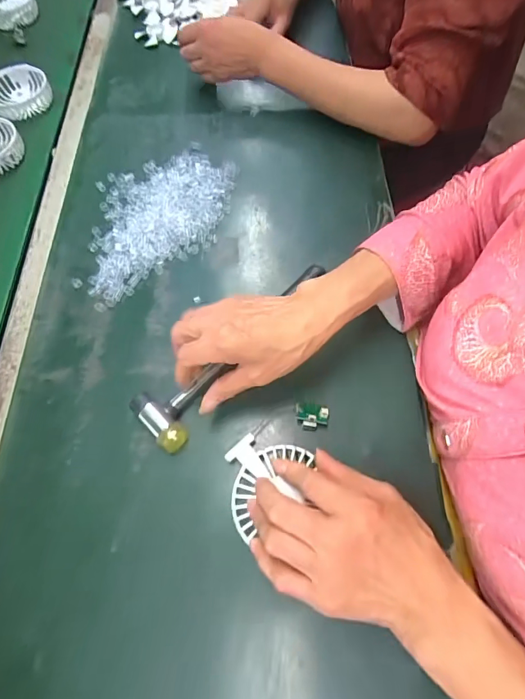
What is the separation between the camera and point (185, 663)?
1.099ft

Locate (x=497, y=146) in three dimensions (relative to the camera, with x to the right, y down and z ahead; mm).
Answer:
(659, -579, 1042)

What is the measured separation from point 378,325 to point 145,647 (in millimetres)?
355

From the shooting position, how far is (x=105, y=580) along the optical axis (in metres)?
0.362

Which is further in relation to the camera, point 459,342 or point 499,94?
point 499,94

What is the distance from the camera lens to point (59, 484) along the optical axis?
1.287 feet

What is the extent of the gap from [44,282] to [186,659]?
38.9 centimetres

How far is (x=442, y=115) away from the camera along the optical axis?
0.455 m

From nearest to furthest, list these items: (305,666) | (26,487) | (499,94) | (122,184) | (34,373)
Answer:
(305,666) → (26,487) → (34,373) → (122,184) → (499,94)

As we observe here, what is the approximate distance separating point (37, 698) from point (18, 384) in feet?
0.823

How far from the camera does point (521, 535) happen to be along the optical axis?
25.1cm

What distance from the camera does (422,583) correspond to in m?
0.280

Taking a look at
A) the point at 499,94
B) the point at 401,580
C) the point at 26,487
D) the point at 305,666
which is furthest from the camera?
the point at 499,94

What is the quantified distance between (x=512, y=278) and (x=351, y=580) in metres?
0.227

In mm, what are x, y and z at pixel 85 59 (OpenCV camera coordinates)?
(-279, -466, 617)

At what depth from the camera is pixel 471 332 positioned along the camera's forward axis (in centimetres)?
29.1

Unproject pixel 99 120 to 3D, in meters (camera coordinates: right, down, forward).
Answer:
(-0.230, -0.332, 0.562)

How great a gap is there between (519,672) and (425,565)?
0.078 m

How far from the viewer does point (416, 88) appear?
1.433ft

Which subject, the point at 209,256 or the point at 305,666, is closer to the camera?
the point at 305,666

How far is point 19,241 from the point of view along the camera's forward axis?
2.209 ft

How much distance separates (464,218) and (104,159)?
1.524 ft

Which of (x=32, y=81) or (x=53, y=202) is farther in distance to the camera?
(x=32, y=81)
